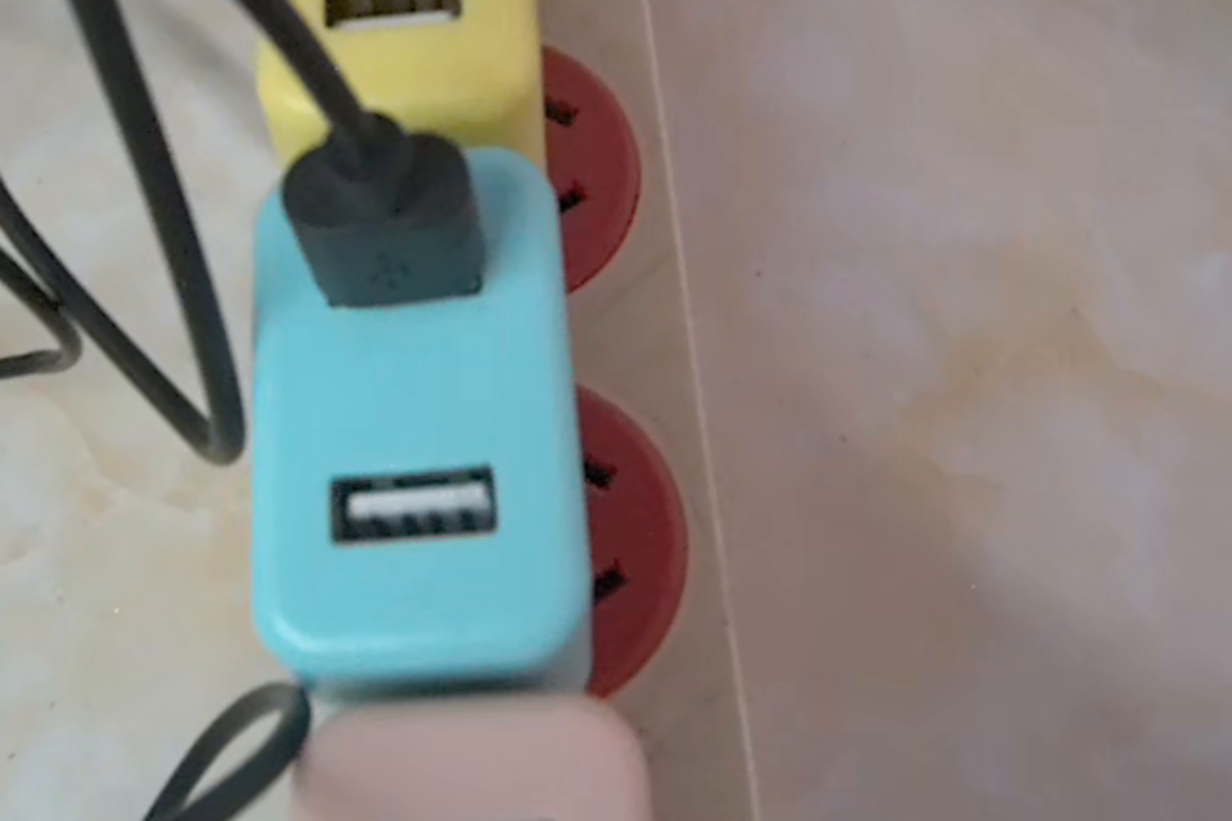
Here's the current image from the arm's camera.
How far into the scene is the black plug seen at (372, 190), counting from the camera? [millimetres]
The distance from the camera to the black plug seen at (372, 190) is 94mm.
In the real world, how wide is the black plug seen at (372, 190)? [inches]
For the black plug seen at (372, 190), the width is 0.5in.
